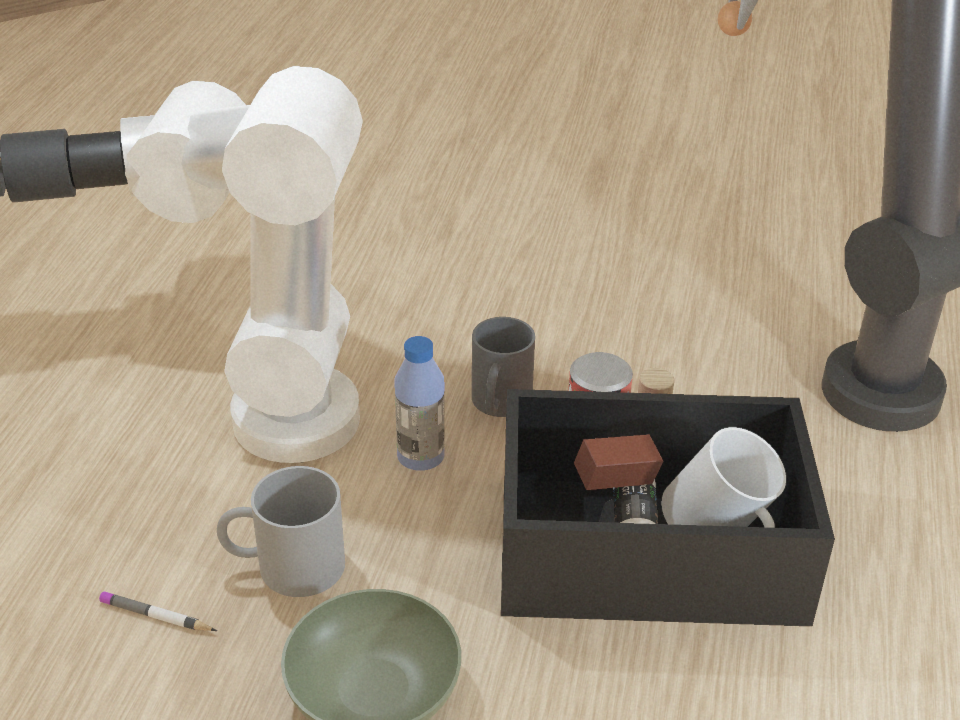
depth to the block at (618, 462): 1.28 meters
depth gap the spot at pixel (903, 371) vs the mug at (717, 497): 0.21 meters
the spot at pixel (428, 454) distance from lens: 1.41 meters
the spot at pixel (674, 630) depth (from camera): 1.25 meters
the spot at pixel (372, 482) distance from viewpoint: 1.40 meters
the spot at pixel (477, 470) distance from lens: 1.42 meters
